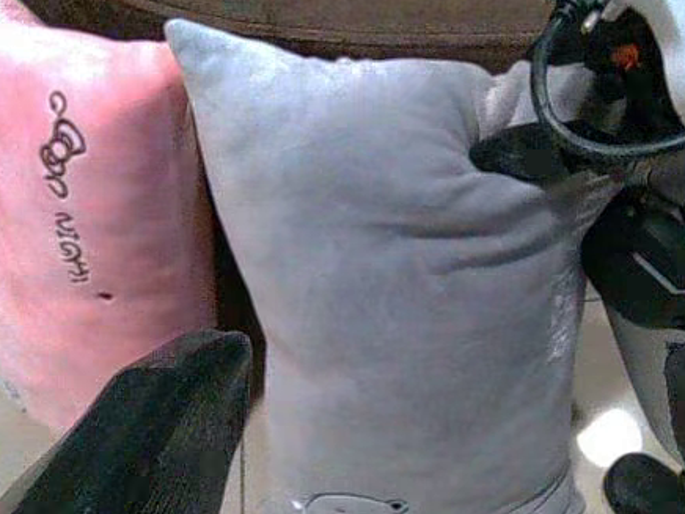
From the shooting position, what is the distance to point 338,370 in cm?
39.4

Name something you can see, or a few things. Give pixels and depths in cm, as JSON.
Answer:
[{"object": "grey pillow", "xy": [387, 302], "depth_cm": 35.8}]

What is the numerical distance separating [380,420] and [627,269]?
0.180 metres

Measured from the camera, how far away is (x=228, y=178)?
1.163ft

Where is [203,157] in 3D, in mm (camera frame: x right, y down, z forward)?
(-77, -55, 372)

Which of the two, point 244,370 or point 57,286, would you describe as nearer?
point 244,370

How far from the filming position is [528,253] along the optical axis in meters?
0.346

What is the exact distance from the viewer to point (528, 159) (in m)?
0.313

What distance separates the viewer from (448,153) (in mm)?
317

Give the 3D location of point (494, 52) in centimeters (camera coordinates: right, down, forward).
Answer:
(9.0, -12.0, 37.8)

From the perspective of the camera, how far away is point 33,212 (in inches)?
16.43

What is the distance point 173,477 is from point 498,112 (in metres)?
0.285

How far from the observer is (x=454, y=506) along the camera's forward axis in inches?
18.81

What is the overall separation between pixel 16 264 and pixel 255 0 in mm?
237

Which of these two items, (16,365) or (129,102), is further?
(16,365)

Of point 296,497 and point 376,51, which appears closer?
point 376,51

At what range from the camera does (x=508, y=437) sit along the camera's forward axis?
0.437 m

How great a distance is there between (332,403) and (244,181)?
15.7 cm
